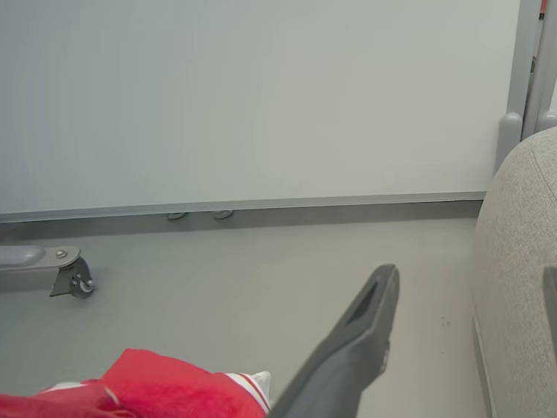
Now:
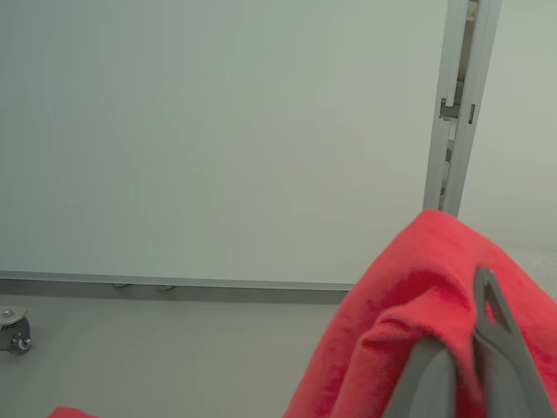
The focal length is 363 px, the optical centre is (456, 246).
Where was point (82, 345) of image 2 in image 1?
[146, 282]
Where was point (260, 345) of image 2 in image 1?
[334, 270]
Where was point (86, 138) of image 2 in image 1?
[98, 33]
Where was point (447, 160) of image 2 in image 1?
[541, 20]
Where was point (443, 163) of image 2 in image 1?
[536, 24]
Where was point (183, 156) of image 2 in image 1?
[214, 44]
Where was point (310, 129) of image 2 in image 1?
out of view
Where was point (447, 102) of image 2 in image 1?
out of view
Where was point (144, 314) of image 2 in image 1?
[205, 245]
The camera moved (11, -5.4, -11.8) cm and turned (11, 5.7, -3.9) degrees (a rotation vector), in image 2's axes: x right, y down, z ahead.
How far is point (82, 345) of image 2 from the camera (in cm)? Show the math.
Match in image 1: (146, 282)
Lens distortion: too large to triangulate
Estimated depth ≈ 66.4 cm
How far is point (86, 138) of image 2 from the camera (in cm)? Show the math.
Match in image 1: (98, 33)
Lens distortion: too large to triangulate
Estimated depth ≈ 58.5 cm
